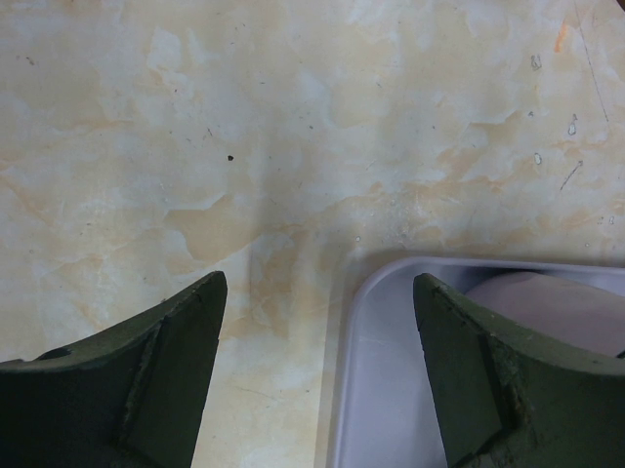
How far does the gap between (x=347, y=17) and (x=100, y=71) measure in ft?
0.360

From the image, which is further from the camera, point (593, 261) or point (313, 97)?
point (593, 261)

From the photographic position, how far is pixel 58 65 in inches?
6.15

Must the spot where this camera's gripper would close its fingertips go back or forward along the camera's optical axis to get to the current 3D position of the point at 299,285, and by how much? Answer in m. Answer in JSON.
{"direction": "forward", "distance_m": 0.035}

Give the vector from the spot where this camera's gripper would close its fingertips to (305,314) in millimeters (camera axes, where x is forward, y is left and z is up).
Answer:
(38, 7, -20)

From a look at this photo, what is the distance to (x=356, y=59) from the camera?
0.174 m

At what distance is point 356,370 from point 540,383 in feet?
0.452

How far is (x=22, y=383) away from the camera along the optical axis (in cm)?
5.0

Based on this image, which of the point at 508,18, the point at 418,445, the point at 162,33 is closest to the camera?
the point at 162,33

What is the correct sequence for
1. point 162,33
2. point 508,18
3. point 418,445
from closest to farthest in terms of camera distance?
point 162,33 < point 508,18 < point 418,445

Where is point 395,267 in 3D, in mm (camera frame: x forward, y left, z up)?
(185, -38, -16)

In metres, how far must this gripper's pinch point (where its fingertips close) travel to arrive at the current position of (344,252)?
0.040

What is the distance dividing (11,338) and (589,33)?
0.310 metres

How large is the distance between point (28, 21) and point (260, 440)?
0.214 meters

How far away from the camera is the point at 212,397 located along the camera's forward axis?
0.610 feet

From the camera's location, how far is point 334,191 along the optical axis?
18.1 centimetres

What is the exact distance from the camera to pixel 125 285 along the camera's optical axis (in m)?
0.172

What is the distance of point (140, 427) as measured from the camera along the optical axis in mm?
81

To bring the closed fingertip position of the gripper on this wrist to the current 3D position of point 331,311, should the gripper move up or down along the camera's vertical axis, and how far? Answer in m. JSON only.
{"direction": "down", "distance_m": 0.019}

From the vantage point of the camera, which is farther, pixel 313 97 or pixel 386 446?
pixel 386 446

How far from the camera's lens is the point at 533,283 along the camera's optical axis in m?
0.169

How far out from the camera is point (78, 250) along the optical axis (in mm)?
167

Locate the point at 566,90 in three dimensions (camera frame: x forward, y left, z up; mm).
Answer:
(191, -126, 73)

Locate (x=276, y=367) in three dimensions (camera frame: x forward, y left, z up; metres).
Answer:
(0.189, 0.020, -0.066)

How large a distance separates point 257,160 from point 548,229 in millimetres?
155

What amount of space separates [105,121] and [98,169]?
0.068 feet

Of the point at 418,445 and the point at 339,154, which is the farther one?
the point at 418,445
